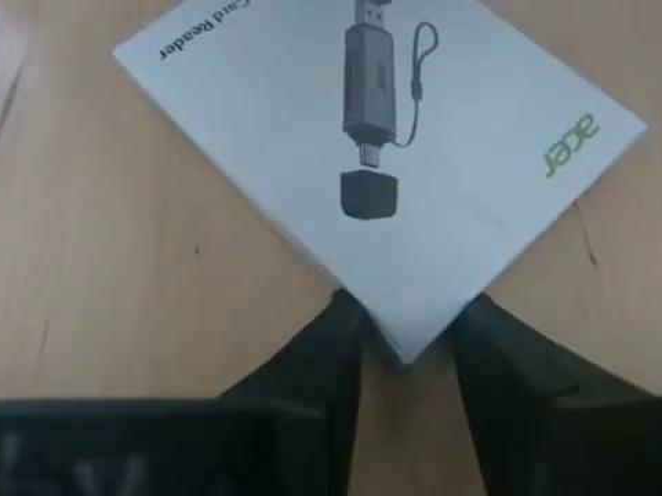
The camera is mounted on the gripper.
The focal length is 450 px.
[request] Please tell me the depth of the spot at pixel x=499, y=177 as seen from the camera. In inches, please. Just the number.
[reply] 3.7
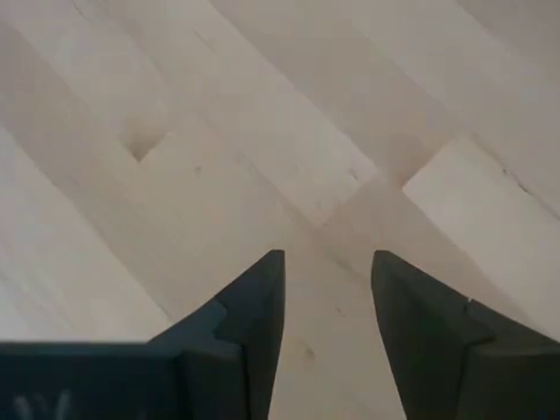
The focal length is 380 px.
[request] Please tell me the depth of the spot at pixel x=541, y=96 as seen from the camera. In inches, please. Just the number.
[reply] 7.5
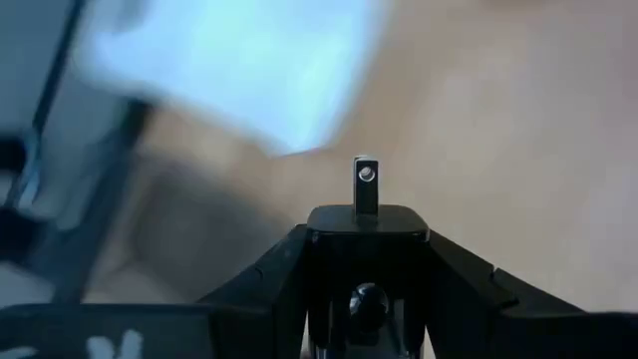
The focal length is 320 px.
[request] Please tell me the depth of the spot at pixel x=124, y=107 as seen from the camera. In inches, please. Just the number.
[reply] 12.8
